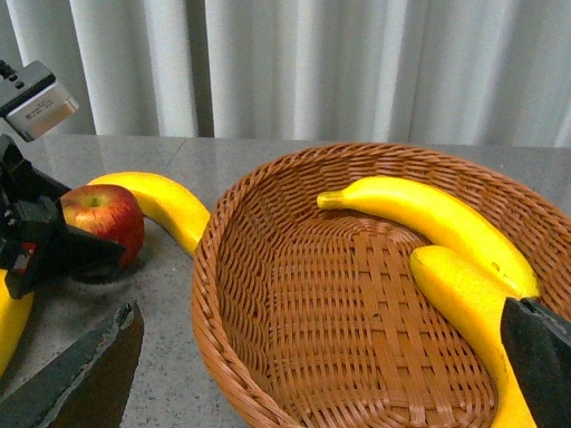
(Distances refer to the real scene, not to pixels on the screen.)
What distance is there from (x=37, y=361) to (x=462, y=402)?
0.260 metres

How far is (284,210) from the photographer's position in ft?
1.302

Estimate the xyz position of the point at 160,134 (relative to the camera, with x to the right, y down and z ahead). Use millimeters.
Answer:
(-190, -120, 664)

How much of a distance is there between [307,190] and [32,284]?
0.236 meters

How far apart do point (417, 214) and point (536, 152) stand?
0.339 m

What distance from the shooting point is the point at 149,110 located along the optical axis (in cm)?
66.2

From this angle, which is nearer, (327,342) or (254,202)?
(327,342)

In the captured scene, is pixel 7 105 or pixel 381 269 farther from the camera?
pixel 381 269

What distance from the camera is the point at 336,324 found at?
29.9 centimetres

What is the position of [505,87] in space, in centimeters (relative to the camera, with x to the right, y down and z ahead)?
(30.1, -17.3, 61.1)

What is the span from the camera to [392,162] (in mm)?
421

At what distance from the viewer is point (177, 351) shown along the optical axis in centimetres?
29.0

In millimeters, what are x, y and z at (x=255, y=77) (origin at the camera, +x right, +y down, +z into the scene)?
(-42, -193, 625)

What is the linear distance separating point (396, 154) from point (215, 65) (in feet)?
0.972

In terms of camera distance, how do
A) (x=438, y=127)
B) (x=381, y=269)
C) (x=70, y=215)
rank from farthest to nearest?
(x=438, y=127) → (x=381, y=269) → (x=70, y=215)

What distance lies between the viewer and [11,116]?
0.246 m

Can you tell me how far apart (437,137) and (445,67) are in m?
0.100

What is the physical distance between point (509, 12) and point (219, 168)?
0.410 meters

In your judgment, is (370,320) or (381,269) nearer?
(370,320)

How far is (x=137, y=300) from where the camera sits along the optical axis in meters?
0.331

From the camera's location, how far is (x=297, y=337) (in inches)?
11.36

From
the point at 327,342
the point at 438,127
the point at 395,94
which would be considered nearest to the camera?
the point at 327,342

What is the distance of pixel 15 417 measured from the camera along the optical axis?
0.214ft
